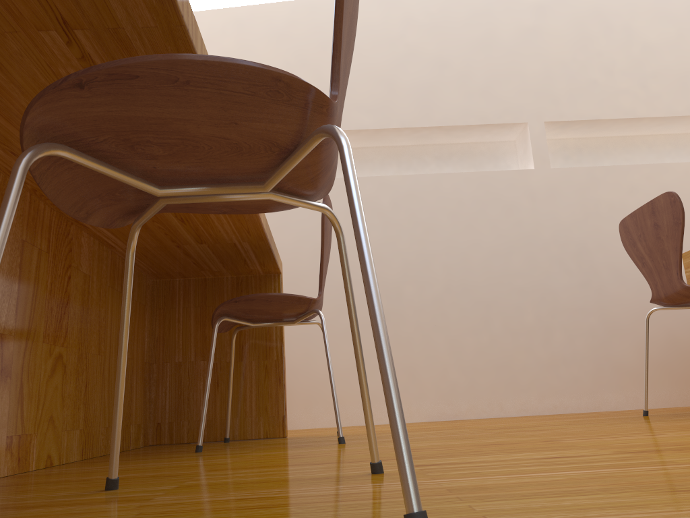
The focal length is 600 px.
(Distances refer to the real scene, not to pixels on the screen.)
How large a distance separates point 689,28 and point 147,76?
3.59 metres

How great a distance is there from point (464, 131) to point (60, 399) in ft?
8.00

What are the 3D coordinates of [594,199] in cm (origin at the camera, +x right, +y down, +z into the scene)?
(126, -30, 301)

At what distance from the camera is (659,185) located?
3.04 meters

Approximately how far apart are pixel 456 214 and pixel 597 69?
44.7 inches

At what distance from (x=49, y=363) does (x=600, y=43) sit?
3.12 metres

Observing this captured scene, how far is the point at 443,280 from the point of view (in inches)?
114

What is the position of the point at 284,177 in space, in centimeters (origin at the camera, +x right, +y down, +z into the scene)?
(-7, -9, 69)

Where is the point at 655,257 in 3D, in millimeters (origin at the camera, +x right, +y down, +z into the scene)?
(1029, -3, 1978)

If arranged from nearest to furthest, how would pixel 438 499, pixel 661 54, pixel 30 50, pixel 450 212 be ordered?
pixel 438 499, pixel 30 50, pixel 450 212, pixel 661 54

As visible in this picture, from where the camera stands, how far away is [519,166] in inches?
129

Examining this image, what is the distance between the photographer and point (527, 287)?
2896 millimetres

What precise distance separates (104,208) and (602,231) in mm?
2734

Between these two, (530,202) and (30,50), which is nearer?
(30,50)

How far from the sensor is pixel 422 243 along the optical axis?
2.94 m

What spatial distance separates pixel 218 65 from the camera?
0.52 metres

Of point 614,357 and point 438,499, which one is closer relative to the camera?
point 438,499

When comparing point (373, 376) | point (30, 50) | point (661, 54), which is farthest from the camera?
point (661, 54)

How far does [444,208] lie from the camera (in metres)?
2.99

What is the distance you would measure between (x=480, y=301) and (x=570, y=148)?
1106 mm

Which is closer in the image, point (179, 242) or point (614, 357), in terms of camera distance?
point (179, 242)

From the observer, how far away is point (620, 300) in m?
2.89

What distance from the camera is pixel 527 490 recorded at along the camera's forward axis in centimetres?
60
